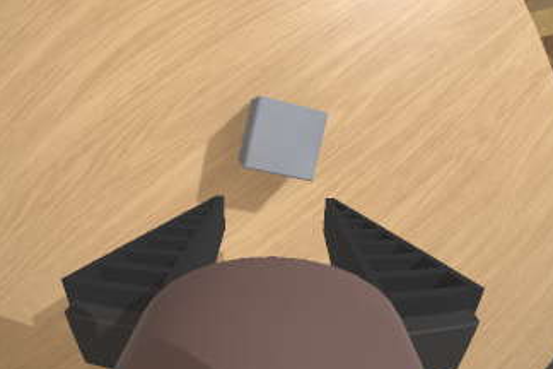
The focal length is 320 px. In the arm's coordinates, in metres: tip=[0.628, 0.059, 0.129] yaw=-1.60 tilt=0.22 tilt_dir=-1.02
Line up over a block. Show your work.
Block: at (282, 139)
Where the gripper would land: (257, 186)
Error right in the image ≈ 0.007 m
Error up in the image ≈ 0.032 m
Image right, in the arm's axes = (cos(yaw), sin(yaw)) = (cos(-1.60), sin(-1.60)) = (-0.029, -1.000)
Image up, in the arm's axes = (-sin(yaw), cos(yaw)) = (1.000, -0.029)
Move = error right × image right + error up × image up = 0.007 × (-0.029, -1.000) + 0.032 × (1.000, -0.029) = (0.032, -0.008) m
Goal = tip + move = (0.628, 0.059) + (0.032, -0.008) = (0.660, 0.051) m
Length of the move = √(0.032² + (-0.008)²) = 0.033 m
Lined up before the move (within 0.02 m)? 0.033 ≥ 0.02, so no
